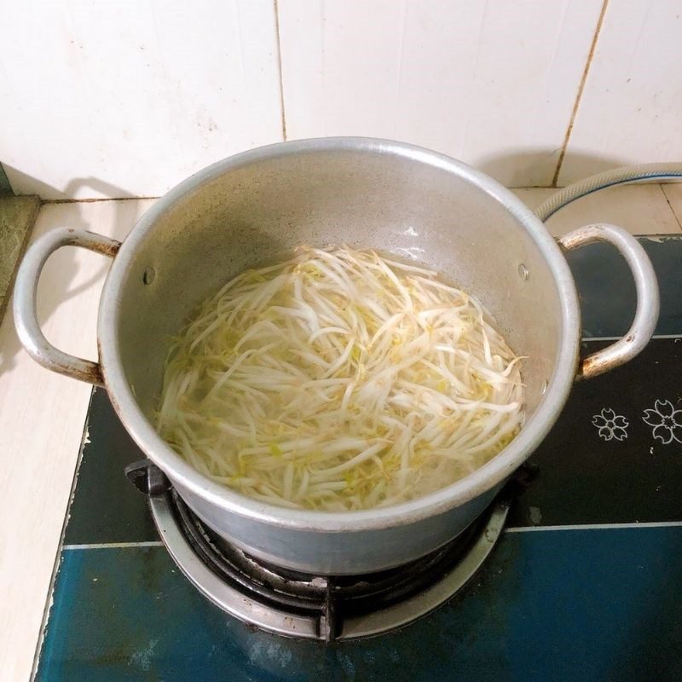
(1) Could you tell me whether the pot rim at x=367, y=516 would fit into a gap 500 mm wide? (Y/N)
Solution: Y.
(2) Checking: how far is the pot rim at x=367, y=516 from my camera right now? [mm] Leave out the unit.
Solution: 434
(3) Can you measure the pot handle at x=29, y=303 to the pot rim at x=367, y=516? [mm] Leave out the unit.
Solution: 189
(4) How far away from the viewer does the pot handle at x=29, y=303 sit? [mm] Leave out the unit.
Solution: 476
